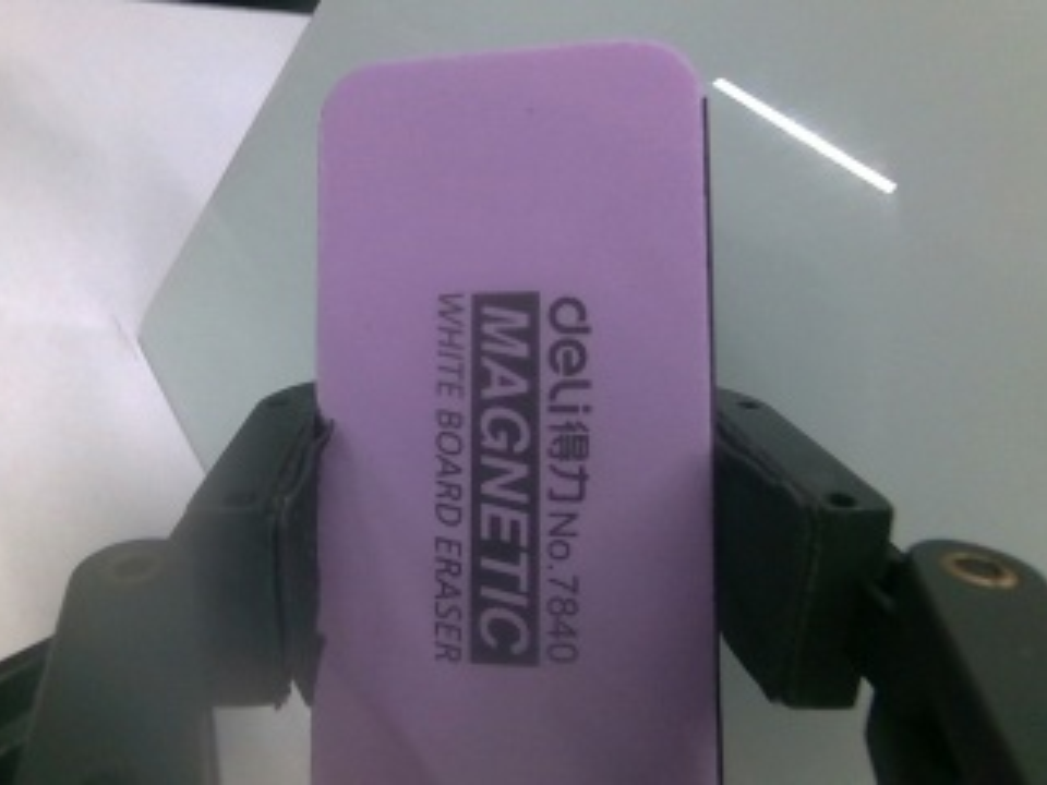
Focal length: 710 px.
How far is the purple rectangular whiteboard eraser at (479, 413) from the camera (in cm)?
8.5
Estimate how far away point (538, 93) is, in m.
0.086
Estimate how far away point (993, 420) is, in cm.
10.4
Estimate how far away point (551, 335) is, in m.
0.085
